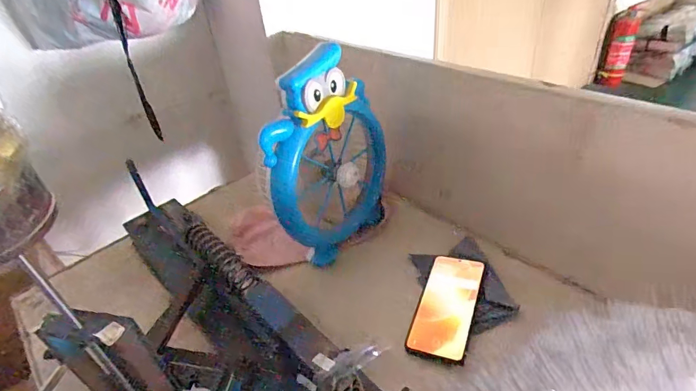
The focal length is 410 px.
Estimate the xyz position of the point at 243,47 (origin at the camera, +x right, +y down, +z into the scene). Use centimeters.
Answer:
(-28.5, -40.5, 113.4)

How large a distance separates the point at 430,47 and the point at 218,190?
3.528 feet

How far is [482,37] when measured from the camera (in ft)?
6.273

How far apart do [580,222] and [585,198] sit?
3.5 centimetres

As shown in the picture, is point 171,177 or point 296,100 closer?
point 296,100

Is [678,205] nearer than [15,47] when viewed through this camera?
Yes

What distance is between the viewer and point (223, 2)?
102.3 cm

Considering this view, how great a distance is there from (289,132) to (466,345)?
35.3cm

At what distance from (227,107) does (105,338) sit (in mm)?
1003

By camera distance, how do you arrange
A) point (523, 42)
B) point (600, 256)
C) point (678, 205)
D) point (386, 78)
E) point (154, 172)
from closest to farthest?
point (678, 205)
point (600, 256)
point (386, 78)
point (154, 172)
point (523, 42)

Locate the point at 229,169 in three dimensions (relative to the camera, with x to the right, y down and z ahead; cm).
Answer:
(-36.3, -8.0, 126.9)

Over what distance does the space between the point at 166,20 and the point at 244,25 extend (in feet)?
1.166

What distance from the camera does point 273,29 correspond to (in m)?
0.850

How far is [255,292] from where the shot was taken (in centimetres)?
45.6

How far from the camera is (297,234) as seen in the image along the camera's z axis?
62.3cm

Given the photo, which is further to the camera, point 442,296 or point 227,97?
point 227,97

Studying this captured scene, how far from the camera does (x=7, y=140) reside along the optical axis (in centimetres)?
19.6

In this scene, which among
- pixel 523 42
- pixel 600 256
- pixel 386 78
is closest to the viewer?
pixel 600 256

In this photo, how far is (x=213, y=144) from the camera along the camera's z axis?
3.943 ft

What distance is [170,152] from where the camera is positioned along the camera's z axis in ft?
3.600

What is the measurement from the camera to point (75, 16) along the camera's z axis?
73.8 cm

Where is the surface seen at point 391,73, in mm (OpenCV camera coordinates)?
(74, -207, 704)

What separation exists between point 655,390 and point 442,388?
214mm
